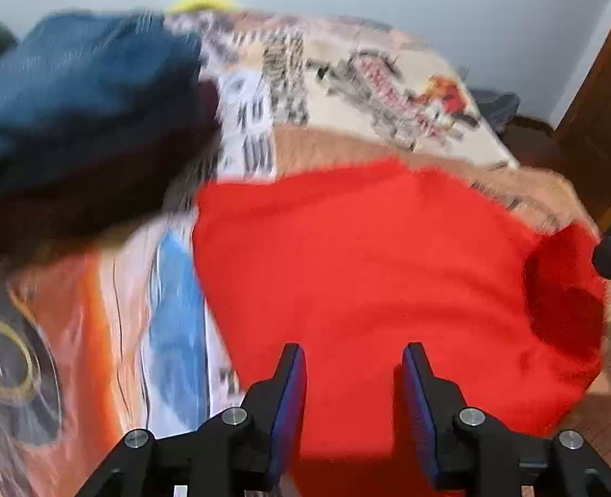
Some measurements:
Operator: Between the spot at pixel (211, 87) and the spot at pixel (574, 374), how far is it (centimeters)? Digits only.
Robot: 38.3
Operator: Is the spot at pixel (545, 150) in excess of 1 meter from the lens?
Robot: Yes.
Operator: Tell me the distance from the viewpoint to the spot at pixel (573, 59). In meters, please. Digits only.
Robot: 1.318
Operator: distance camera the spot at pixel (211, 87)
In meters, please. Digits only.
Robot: 0.309
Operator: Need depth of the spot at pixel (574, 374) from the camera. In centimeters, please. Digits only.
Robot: 13.0
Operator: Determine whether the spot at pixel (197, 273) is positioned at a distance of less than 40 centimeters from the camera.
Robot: Yes.
